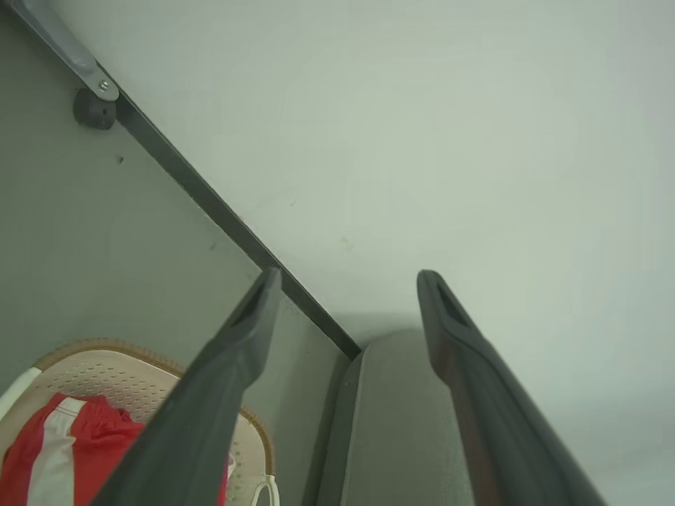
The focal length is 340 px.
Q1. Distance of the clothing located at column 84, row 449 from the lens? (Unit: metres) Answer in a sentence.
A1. The distance between the lens and the clothing located at column 84, row 449 is 0.333 m.

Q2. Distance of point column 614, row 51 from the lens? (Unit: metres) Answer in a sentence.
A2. The distance between the lens and point column 614, row 51 is 0.421 m.

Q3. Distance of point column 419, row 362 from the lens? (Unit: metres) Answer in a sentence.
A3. The distance between the lens and point column 419, row 362 is 0.726 m.

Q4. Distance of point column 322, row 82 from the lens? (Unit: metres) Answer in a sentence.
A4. The distance between the lens and point column 322, row 82 is 0.515 m.

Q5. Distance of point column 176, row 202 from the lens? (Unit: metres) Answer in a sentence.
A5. The distance between the lens and point column 176, row 202 is 0.669 m.

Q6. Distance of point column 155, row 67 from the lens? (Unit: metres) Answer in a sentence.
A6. The distance between the lens and point column 155, row 67 is 0.543 m.

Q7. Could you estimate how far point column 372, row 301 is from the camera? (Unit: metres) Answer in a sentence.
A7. Judging by eye, point column 372, row 301 is 0.737 m from the camera.

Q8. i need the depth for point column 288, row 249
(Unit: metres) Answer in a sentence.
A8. Point column 288, row 249 lies at roughly 0.702 m from the camera.

